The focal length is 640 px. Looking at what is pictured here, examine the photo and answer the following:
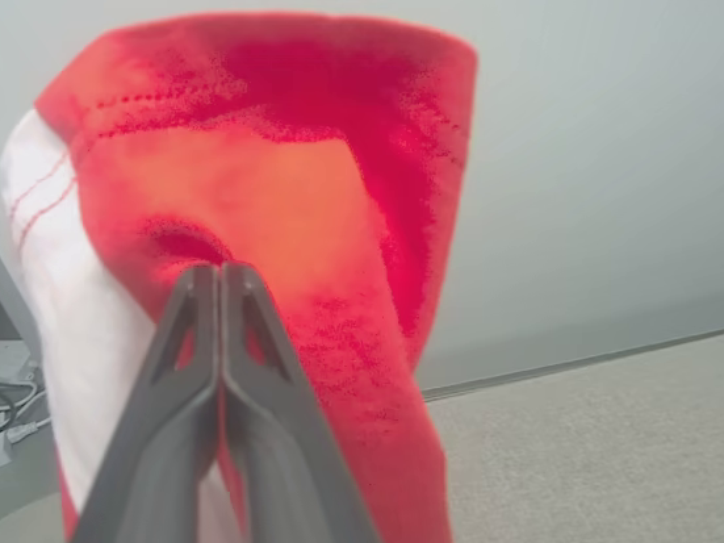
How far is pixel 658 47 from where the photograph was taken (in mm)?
624

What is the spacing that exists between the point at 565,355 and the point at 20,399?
0.879 m

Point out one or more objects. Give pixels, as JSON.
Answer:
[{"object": "red-and-white cloth garment", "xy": [296, 157]}]

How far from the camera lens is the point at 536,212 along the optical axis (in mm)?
706

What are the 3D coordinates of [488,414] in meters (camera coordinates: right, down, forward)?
(0.082, 0.095, 0.460)

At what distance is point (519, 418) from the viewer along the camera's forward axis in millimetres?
451

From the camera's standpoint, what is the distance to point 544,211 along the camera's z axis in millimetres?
706

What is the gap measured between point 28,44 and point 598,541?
0.535 meters

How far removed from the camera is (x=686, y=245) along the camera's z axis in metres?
0.773

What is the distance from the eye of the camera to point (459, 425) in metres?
0.456

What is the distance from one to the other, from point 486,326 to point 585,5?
0.358m

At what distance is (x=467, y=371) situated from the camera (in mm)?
821

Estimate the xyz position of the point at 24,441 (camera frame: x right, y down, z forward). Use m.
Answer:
(-0.568, 0.294, 1.025)

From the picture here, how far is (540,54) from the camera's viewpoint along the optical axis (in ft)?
1.982
